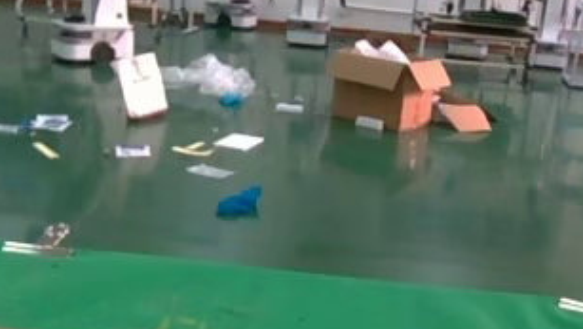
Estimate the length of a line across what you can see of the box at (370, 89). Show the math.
Actual size ≈ 60.5 cm
Edge pixels: (334, 85), (434, 98)
Size in the image = √((434 - 334)² + (98 - 85)²) = 101 px
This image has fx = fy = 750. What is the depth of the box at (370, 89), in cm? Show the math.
Distance from the camera = focal length · actual size / size in the image = 750 · 60.5 / 101 = 449.3 cm
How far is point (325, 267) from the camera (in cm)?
261.8
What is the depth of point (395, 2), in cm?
636.4
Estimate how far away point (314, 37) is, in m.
6.413
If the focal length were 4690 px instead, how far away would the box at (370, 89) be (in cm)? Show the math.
Distance from the camera = focal length · actual size / size in the image = 4690 · 60.5 / 101 = 2809.4 cm
